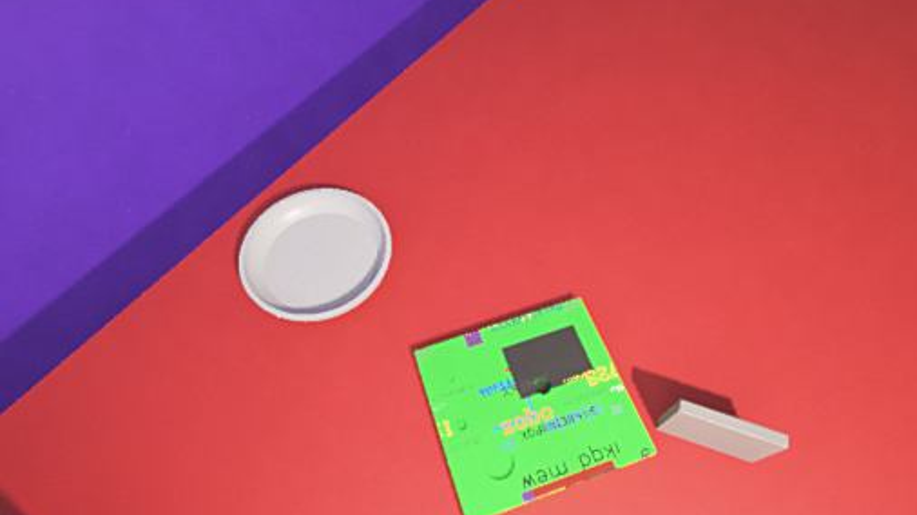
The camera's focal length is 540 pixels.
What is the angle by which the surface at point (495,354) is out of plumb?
90°
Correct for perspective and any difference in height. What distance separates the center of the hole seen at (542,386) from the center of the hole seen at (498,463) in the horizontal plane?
5.6 centimeters
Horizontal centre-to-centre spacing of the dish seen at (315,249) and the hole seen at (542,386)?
18.9 centimeters
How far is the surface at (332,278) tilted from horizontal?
0°
